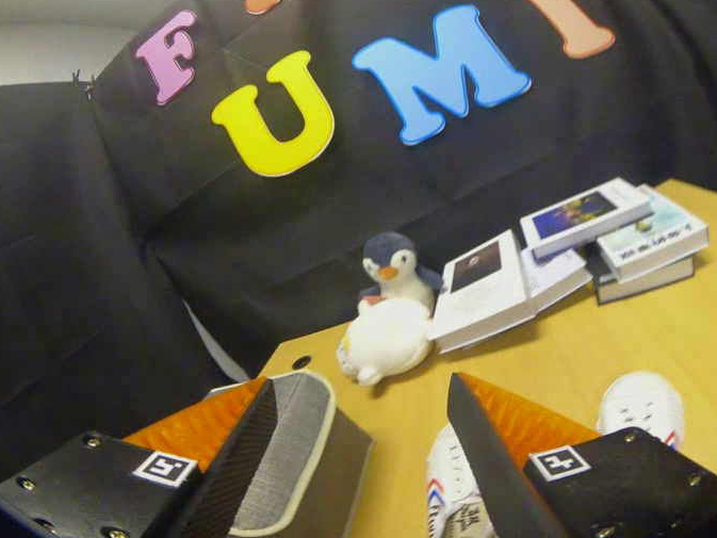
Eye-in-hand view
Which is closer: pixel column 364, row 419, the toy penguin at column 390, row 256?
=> pixel column 364, row 419
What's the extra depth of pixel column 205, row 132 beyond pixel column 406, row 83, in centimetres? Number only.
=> 16.9
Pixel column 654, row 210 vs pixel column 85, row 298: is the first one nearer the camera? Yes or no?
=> yes
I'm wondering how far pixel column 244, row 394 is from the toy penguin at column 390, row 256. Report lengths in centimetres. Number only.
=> 52.2
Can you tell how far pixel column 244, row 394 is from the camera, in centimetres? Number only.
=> 13.4
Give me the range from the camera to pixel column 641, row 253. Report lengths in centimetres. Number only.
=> 37.8
